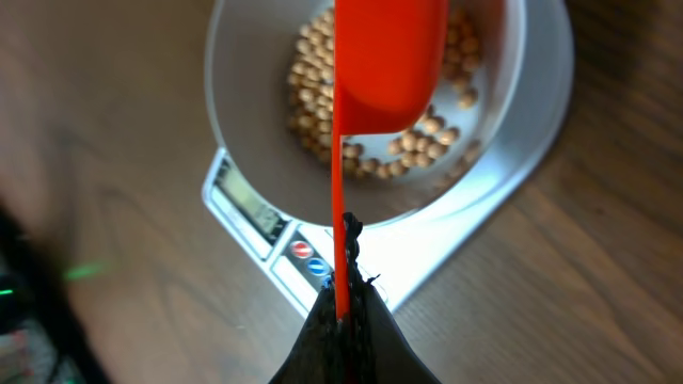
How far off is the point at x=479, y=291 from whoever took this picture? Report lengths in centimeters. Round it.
around 18 centimeters

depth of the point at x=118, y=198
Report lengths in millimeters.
around 332 millimeters

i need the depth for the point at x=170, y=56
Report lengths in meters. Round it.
around 0.28 meters

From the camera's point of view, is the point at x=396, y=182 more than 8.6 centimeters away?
yep

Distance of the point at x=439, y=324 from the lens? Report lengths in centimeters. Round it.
around 20 centimeters

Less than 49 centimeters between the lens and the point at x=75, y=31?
yep

